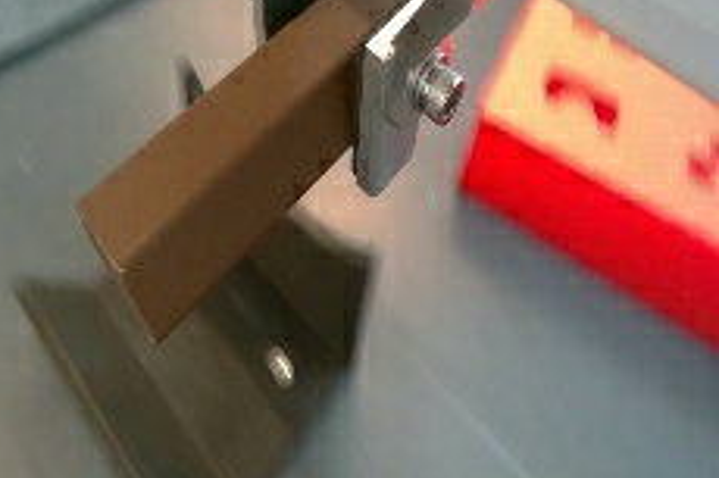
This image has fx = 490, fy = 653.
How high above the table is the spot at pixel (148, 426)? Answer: roughly 2 centimeters
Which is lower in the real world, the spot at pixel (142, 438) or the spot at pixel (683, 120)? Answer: the spot at pixel (142, 438)
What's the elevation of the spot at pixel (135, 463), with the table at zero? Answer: roughly 4 centimeters
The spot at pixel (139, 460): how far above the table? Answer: roughly 3 centimeters
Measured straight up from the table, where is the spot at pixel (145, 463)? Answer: roughly 3 centimeters
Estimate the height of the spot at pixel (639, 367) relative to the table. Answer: roughly 0 centimeters
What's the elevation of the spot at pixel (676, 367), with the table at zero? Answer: roughly 0 centimeters
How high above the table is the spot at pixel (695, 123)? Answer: roughly 5 centimeters
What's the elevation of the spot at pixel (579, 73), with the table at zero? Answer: roughly 5 centimeters
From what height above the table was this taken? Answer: roughly 23 centimeters
